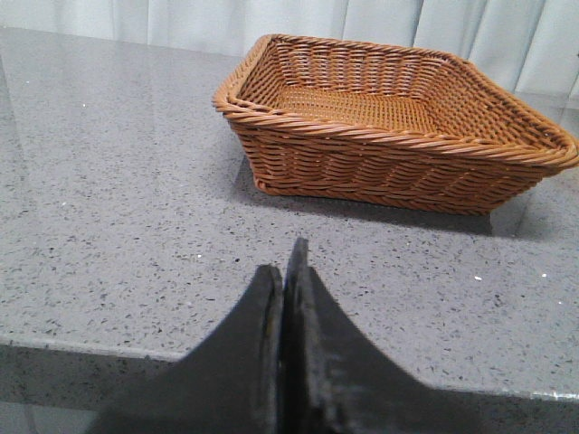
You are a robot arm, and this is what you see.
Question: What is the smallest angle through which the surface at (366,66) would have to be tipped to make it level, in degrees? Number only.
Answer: 76

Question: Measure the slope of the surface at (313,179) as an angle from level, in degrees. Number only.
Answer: 65

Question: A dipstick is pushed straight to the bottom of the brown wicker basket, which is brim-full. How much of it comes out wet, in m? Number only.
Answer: 0.06

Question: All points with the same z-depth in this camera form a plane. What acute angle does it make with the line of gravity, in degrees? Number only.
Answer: 30

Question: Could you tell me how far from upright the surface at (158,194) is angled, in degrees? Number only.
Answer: 90

